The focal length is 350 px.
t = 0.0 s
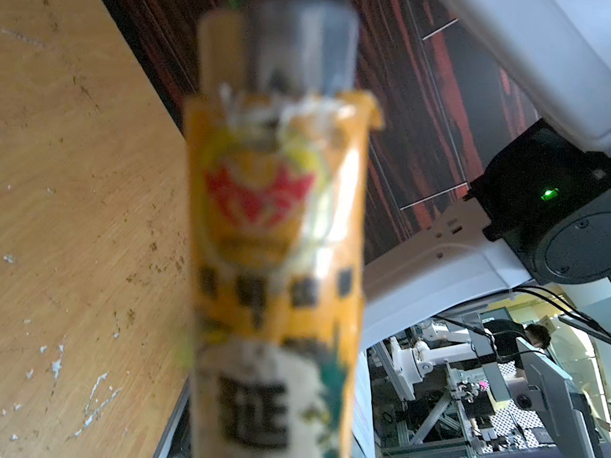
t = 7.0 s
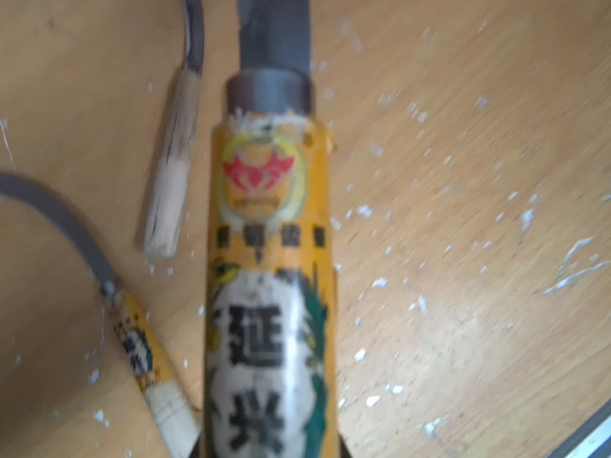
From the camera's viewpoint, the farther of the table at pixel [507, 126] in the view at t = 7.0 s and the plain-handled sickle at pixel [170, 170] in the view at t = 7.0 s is the table.
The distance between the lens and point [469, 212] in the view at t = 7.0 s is 0.274 m.
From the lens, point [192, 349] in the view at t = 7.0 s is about 0.239 m away.
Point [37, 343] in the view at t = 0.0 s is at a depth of 0.247 m.
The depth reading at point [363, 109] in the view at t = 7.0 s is 0.275 m.
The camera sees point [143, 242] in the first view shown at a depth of 0.388 m.
